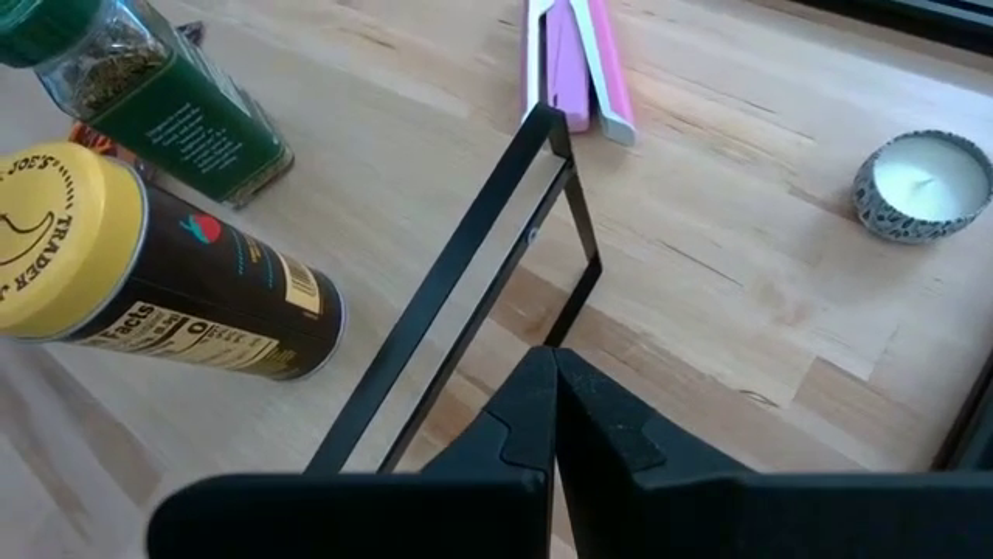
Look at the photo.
<question>Left or right: which way must the jaws travel to line up with the green-lidded jar?</question>
<answer>left</answer>
<question>My camera shows the green-lidded jar; should I move up or down in this frame to point straight at it?</question>
<answer>up</answer>
<question>Along the approach direction, how far is the green-lidded jar past the fingertips? No need to be exact.</question>
<answer>~9 cm</answer>
